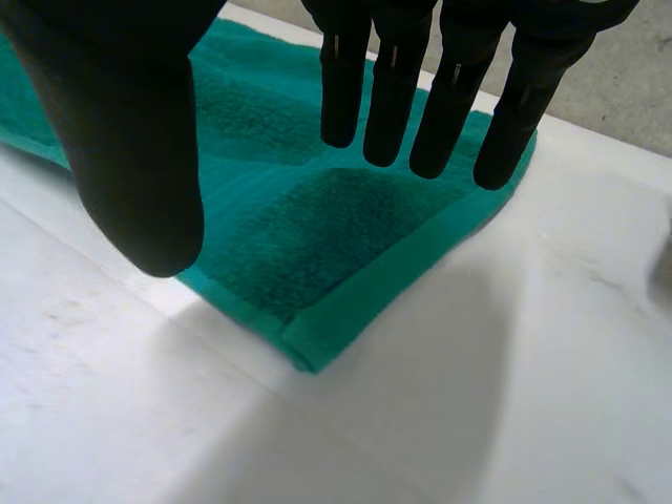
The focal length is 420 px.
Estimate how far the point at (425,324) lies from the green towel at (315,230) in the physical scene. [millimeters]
62 mm

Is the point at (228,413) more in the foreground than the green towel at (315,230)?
Yes

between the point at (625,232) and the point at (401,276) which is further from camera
The point at (625,232)

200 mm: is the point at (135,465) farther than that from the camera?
No

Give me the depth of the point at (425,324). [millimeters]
156 mm

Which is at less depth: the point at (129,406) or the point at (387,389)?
The point at (129,406)

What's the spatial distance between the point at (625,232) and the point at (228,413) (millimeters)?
271 mm

